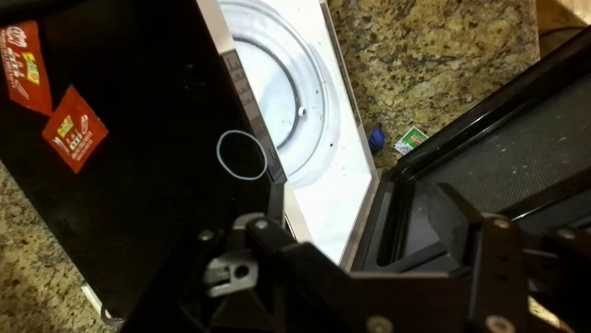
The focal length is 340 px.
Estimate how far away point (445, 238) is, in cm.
14.7
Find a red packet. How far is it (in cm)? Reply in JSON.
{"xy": [75, 132], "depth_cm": 28.7}
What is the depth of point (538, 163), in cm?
26.9
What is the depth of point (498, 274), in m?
0.09
